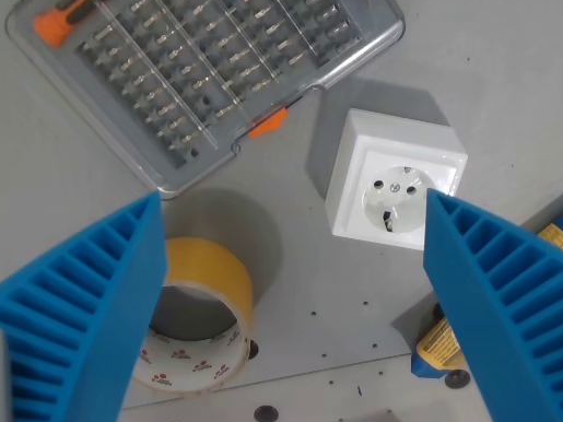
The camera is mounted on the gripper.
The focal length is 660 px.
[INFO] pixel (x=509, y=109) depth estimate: 386 millimeters.
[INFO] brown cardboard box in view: No.
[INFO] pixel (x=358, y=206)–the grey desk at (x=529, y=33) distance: 136 millimeters.
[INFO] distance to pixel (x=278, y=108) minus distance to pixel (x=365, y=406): -122 millimeters.
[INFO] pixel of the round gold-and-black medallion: Can't see any round gold-and-black medallion.
